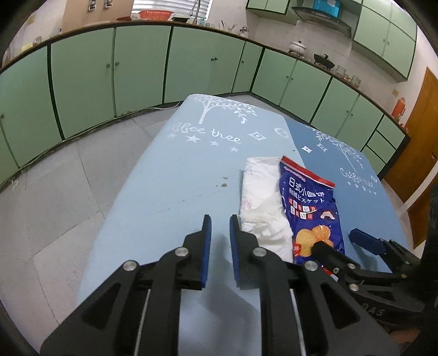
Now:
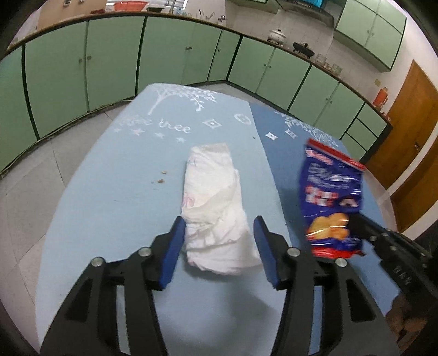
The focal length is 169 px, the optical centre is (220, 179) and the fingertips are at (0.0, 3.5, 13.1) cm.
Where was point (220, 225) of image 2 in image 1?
[274, 224]
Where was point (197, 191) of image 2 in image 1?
[254, 195]
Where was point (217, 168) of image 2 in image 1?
[270, 177]
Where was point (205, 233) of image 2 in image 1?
[262, 229]
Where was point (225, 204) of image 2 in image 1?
[278, 207]
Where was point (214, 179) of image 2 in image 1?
[268, 186]
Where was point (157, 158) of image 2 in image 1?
[217, 164]
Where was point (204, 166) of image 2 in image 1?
[259, 175]
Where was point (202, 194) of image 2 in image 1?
[258, 198]
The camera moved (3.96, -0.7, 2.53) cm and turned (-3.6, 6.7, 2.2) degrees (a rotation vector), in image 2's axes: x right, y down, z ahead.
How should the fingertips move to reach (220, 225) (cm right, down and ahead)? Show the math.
Same point in image 1: (274, 224)
Lens distortion: too large to triangulate
Depth ≈ 12.2 cm
Right of the camera = (x - centre x) * depth / focal length = (220 - 220) * 12.2 / 169 = 0.0 cm
Down from the camera = (y - centre y) * depth / focal length = (225 - 179) * 12.2 / 169 = 3.3 cm
From the fingertips = (right, down, depth) - fingertips = (0.0, 3.3, 12.2) - (0.0, 3.5, 13.1) = (0.0, -0.2, -0.9) cm
Between the fingers? yes
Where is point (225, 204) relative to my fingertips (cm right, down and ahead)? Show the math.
Same point in image 1: (278, 207)
Lens distortion: too large to triangulate
Depth ≈ 13.8 cm
Right of the camera = (x - centre x) * depth / focal length = (225 - 220) * 13.8 / 169 = 0.4 cm
Down from the camera = (y - centre y) * depth / focal length = (204 - 179) * 13.8 / 169 = 2.0 cm
From the fingertips = (right, down, depth) - fingertips = (0.4, 2.0, 13.8) - (0.0, 3.5, 13.1) = (0.4, -1.5, 0.7) cm
Between the fingers? maybe
